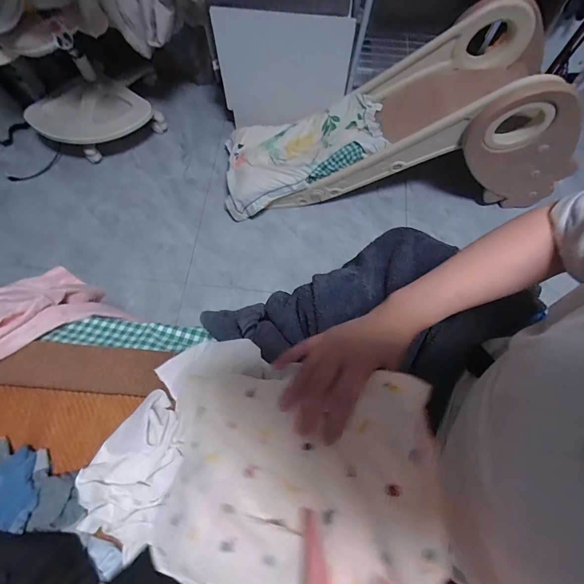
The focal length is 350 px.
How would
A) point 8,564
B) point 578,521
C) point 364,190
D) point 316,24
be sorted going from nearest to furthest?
1. point 578,521
2. point 8,564
3. point 316,24
4. point 364,190

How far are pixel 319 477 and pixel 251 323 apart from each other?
35.7 centimetres

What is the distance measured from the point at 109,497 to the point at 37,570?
0.400ft

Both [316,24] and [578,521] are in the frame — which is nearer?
[578,521]

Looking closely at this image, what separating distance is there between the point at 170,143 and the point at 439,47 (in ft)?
3.440

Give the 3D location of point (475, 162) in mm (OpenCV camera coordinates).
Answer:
(597, -421, 1136)

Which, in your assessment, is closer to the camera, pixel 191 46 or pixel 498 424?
pixel 498 424

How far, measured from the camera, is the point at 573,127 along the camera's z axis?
1023 millimetres

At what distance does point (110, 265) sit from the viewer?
1258mm

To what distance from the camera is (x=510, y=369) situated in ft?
0.999

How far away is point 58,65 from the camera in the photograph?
1.263 metres

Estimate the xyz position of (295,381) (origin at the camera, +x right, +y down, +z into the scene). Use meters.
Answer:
(0.003, 0.096, 0.373)

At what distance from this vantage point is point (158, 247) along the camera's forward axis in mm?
1280

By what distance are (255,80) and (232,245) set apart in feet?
2.092

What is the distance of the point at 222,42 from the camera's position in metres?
1.195

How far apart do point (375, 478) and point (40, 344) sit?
0.591 meters

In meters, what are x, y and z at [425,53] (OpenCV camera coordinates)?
(0.432, -0.770, 1.126)

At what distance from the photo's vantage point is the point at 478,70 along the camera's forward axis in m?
1.175

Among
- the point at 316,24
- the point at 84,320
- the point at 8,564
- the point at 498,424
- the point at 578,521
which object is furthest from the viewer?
the point at 316,24

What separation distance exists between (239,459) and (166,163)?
53.45 inches

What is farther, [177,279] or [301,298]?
[177,279]

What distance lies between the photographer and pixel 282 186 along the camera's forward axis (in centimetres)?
122.2

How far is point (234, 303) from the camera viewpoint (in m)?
1.242
